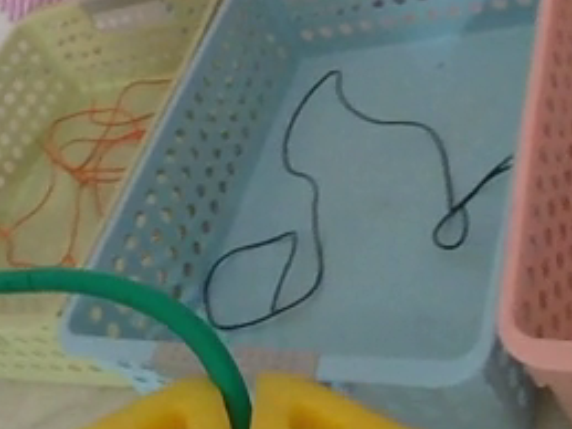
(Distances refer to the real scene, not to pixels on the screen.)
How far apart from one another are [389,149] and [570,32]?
0.129m

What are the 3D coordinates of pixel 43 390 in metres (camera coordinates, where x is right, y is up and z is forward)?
(-0.144, -0.102, 0.520)

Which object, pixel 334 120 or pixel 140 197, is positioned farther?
pixel 334 120

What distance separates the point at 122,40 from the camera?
66.2 cm

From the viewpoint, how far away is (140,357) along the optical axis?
383 mm

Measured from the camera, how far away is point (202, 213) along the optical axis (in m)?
0.507

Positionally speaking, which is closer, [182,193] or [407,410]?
[407,410]

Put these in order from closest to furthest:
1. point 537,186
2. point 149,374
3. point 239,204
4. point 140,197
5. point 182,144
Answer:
point 537,186, point 149,374, point 140,197, point 182,144, point 239,204

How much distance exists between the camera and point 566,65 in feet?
1.354

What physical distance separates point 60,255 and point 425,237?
0.259m

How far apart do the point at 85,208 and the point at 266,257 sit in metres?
0.172

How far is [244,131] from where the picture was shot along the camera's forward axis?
0.549 m

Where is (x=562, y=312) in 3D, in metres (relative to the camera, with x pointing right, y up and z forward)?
(0.110, -0.038, 0.363)

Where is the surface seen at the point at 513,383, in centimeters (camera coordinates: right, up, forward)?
(8.5, -6.2, 34.4)

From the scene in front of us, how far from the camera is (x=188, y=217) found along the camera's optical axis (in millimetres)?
497

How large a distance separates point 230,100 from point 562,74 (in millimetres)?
211

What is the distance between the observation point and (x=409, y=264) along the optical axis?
1.493 feet

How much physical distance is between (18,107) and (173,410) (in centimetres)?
62.7

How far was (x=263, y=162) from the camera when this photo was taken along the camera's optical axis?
0.556 m

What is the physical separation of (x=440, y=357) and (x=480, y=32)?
22.6 cm

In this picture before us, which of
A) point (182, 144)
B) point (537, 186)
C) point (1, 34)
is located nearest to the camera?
point (537, 186)

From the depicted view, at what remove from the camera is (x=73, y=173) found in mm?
637

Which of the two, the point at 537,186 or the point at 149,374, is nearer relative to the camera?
the point at 537,186
